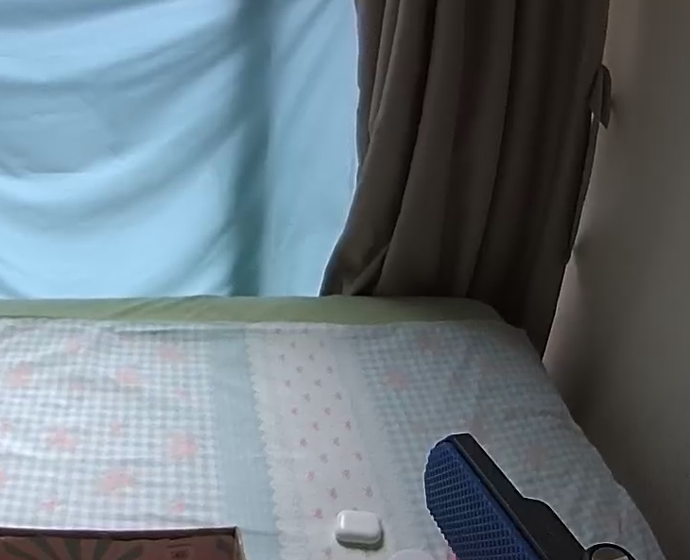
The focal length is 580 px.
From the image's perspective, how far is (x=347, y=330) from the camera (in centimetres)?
101.9

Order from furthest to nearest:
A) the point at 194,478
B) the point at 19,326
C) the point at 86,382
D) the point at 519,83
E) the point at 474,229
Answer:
the point at 474,229 > the point at 519,83 > the point at 19,326 > the point at 86,382 > the point at 194,478

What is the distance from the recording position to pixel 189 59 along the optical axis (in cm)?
102.3

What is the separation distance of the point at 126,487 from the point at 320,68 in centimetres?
84.1

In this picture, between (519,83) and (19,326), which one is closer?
(19,326)

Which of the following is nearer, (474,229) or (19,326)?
(19,326)

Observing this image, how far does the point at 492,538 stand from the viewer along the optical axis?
0.096 m

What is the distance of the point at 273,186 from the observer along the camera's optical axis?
1202 mm

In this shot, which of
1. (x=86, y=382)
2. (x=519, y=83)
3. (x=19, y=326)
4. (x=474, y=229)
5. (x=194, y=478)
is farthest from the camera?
(x=474, y=229)

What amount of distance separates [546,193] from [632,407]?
1.435 ft

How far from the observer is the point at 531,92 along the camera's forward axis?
1.015 metres

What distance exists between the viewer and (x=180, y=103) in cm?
105.7

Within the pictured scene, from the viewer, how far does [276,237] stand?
49.95 inches

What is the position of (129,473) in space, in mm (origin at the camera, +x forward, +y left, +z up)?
(687, 269, -255)

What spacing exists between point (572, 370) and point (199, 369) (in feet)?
2.505

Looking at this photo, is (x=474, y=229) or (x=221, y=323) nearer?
(x=221, y=323)

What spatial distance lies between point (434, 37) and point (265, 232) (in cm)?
57.3

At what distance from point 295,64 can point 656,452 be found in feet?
3.214

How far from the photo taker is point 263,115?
111.7cm

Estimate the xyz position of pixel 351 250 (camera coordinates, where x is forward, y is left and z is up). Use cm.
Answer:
(112.8, -1.2, 5.6)

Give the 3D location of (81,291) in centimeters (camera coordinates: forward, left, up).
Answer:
(118.0, 57.2, -2.6)

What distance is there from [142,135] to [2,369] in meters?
0.532

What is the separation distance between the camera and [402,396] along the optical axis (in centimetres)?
90.1
